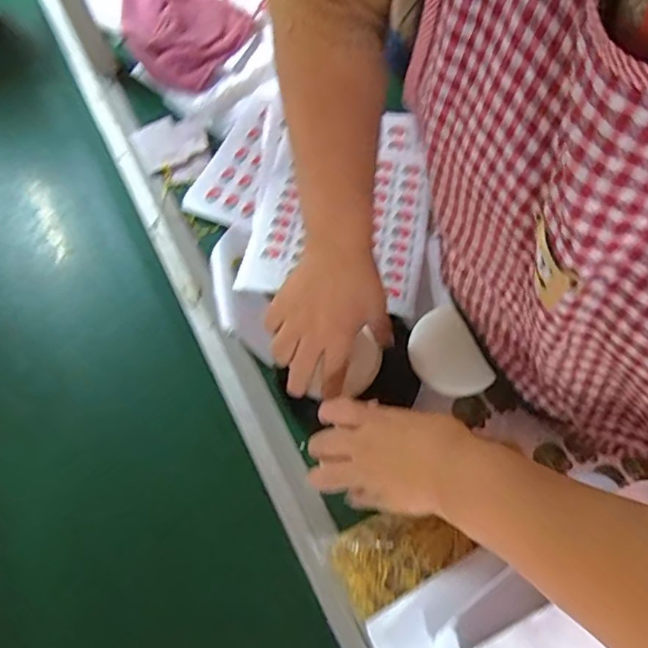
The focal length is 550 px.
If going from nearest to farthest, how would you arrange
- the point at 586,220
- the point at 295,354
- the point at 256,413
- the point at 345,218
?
the point at 586,220 → the point at 345,218 → the point at 295,354 → the point at 256,413

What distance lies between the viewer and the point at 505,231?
31.5 cm

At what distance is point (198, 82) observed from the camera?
0.69 m

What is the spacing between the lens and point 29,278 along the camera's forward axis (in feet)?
2.05

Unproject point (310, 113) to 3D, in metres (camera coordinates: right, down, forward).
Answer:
(-0.009, -0.151, 0.395)

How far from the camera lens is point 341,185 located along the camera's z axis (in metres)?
0.41

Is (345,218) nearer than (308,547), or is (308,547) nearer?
(345,218)

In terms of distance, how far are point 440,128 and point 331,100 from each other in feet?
0.34

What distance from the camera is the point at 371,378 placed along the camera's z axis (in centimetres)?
51.0

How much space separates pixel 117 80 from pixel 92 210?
0.19 m

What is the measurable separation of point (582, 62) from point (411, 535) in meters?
0.35

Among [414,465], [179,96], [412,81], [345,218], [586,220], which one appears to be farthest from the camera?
[179,96]

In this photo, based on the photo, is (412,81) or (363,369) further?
(363,369)

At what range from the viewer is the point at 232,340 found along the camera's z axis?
0.57 meters

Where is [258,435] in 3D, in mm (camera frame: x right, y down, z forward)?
(-64, 109, 543)

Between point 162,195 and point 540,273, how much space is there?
1.604 feet

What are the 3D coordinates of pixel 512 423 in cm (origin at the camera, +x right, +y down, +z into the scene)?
(18.4, 9.7, 52.2)

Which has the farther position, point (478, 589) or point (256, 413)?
point (256, 413)

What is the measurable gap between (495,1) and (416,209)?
1.230ft

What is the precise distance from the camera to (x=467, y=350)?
48.7 centimetres

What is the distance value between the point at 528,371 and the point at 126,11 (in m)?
0.68

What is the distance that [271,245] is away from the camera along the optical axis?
0.59 metres

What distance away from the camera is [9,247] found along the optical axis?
24.85 inches
